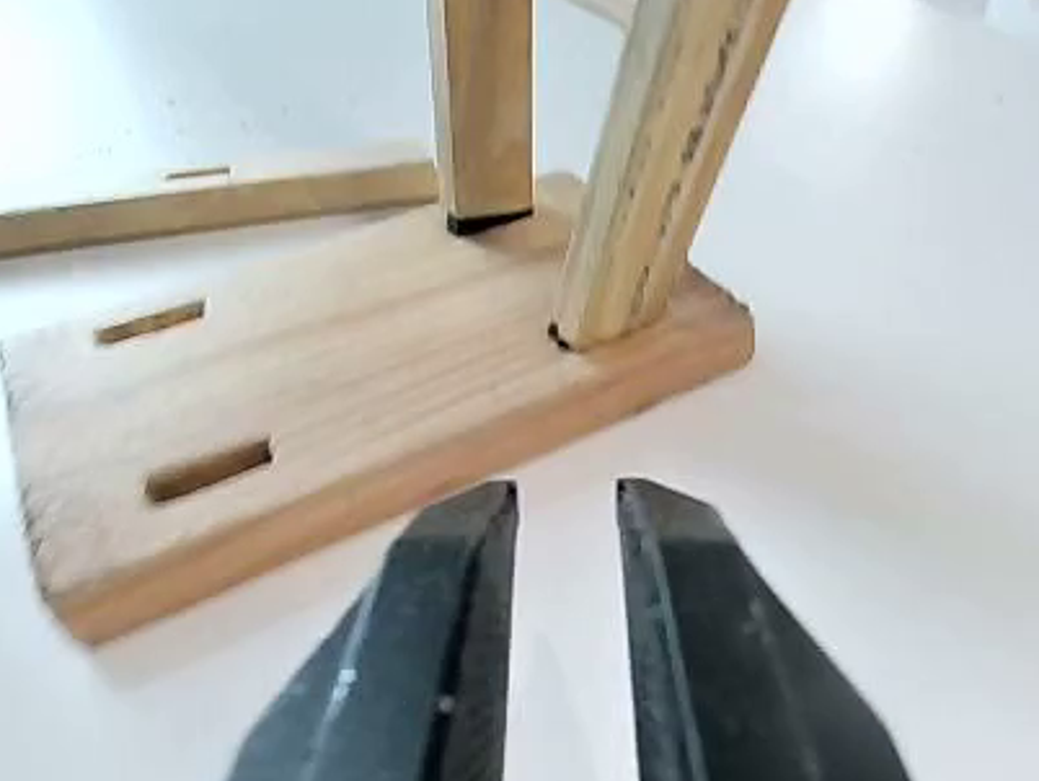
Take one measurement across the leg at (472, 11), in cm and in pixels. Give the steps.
Real size ≈ 3.4 cm
Endpoints: (430, 11), (531, 11)
Apparent size = 531 − 430 = 101 px
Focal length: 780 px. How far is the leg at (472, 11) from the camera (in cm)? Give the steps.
Depth = focal length × real size ÷ apparent size = 780 × 3.4 ÷ 101 = 26.3 cm
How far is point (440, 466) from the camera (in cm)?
23.2
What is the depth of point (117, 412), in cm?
23.9
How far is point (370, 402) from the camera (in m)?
0.24
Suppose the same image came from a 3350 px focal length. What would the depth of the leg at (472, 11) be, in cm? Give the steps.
Depth = focal length × real size ÷ apparent size = 3350 × 3.4 ÷ 101 = 112.8 cm
